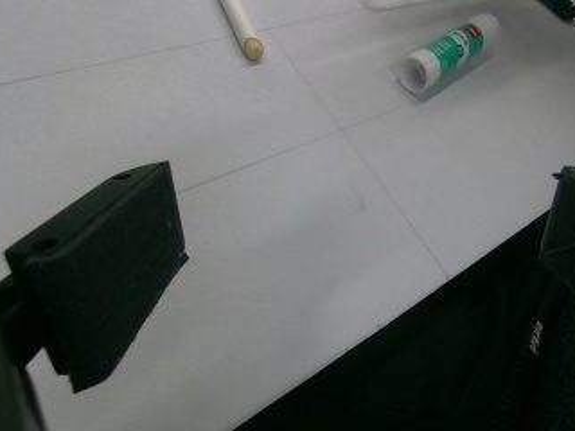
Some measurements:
Tell me the distance from the viewpoint to the white stick at pixel 252,47. Use mm. Just the number.

237

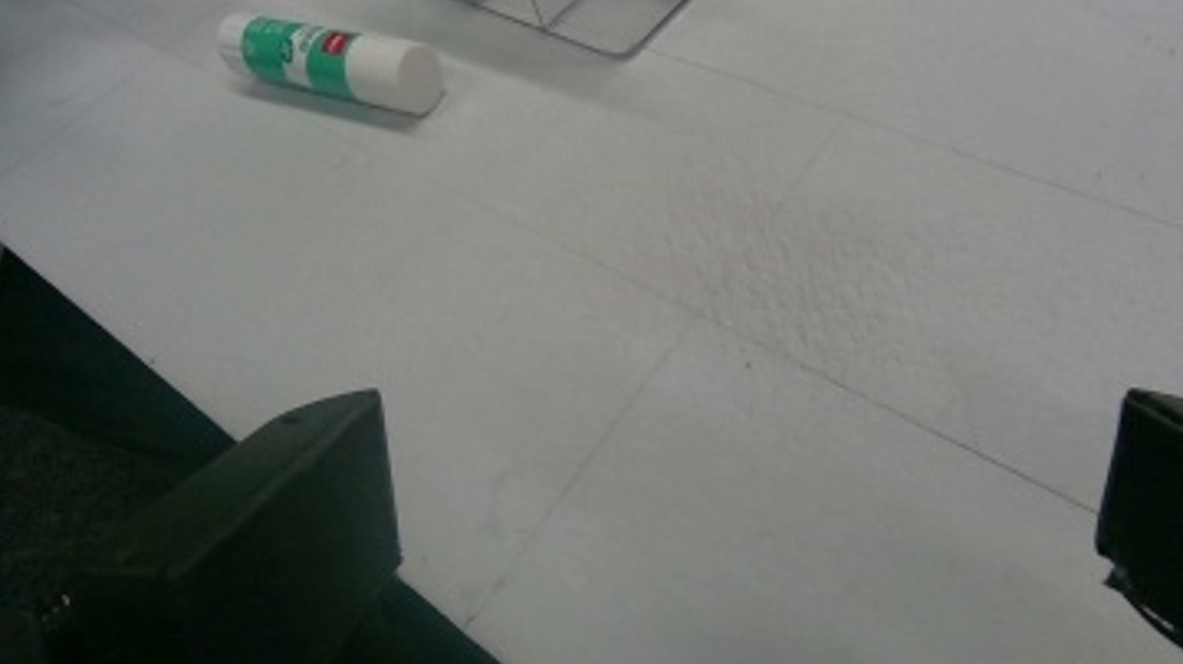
Tell me the distance from the viewpoint to the green-and-white glue stick. Use mm. Just the number.

264

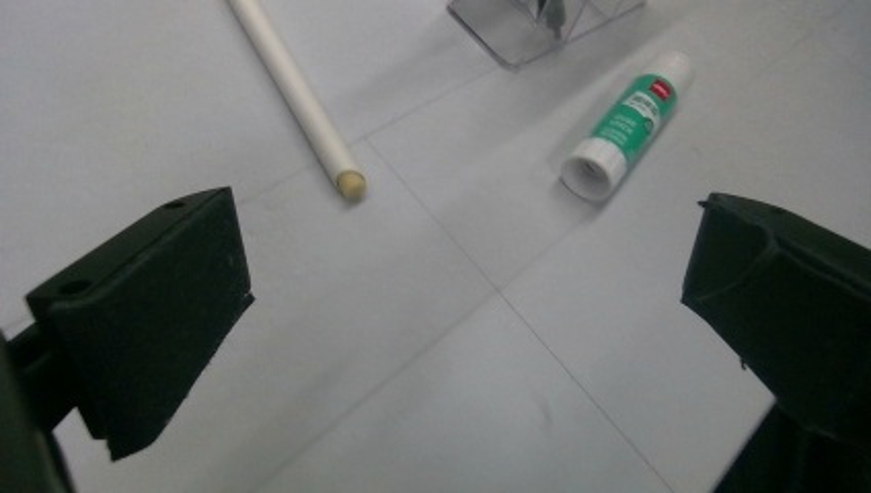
Tell me the distance from the viewpoint to the white stick at pixel 327,144. Use mm. Just the number.

187

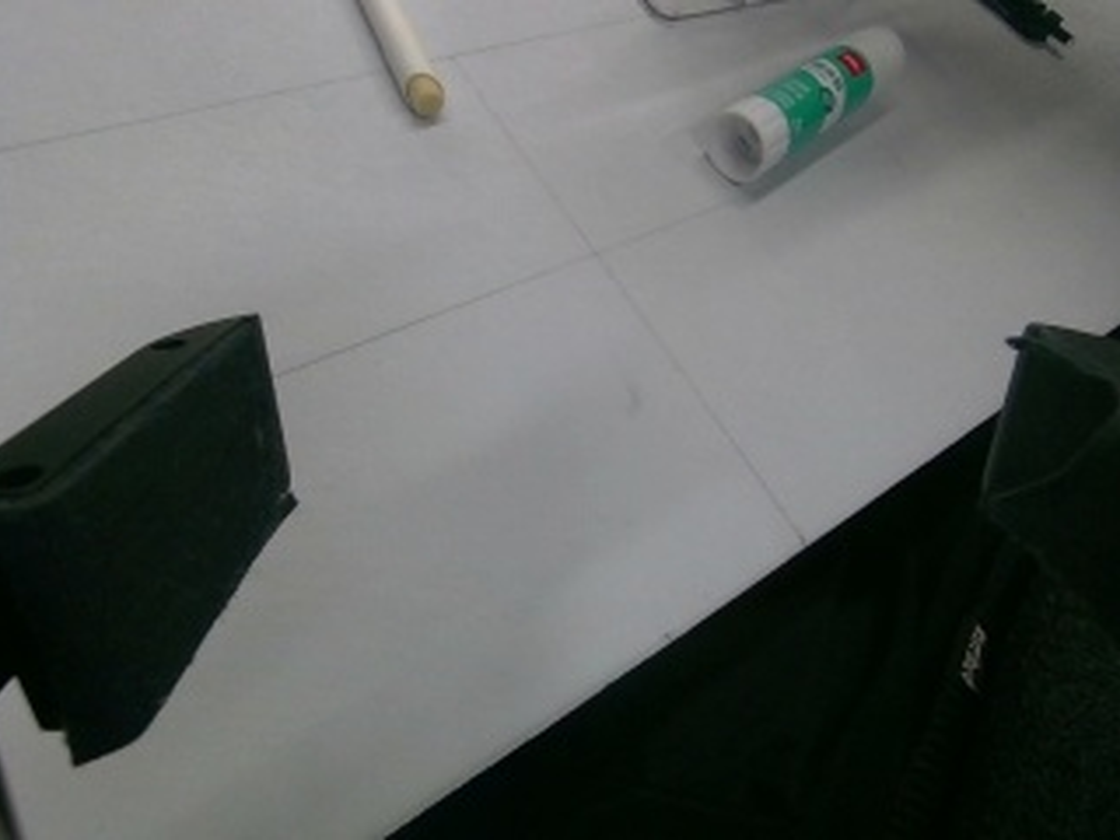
Tell me the distance from the viewpoint to the white stick at pixel 421,92. Use mm. Just the number.

237

